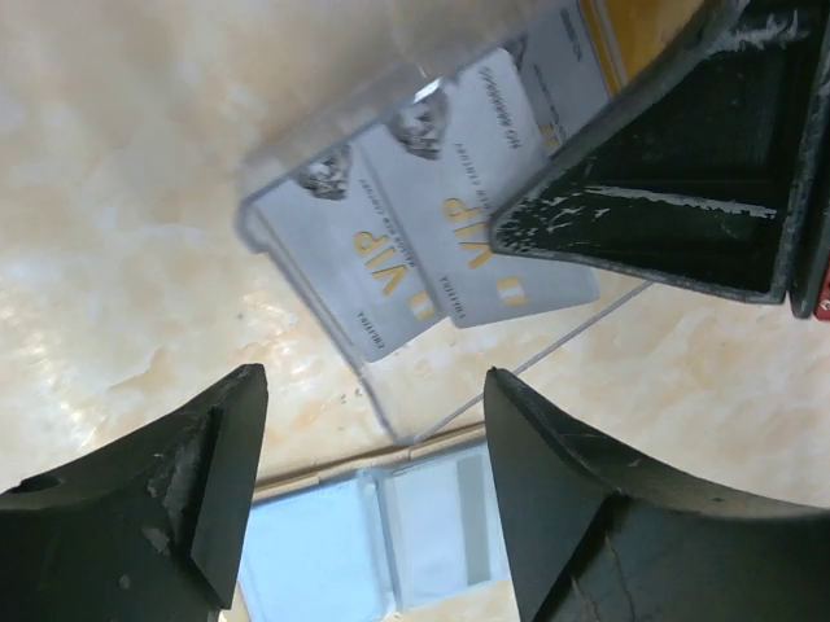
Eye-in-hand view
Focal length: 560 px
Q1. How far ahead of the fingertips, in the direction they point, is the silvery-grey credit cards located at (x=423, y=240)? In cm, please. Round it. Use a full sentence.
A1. To be level with the silvery-grey credit cards located at (x=423, y=240), the gripper must still advance 7 centimeters.

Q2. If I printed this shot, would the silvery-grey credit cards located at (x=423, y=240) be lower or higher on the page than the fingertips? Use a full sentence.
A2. The silvery-grey credit cards located at (x=423, y=240) is higher in the shot.

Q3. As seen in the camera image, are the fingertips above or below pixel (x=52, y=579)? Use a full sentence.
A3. The fingertips appear above pixel (x=52, y=579) in the camera image.

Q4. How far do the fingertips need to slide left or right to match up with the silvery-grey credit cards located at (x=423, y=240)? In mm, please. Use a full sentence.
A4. To line the gripper up with the silvery-grey credit cards located at (x=423, y=240), it needs to move 18 millimeters right.

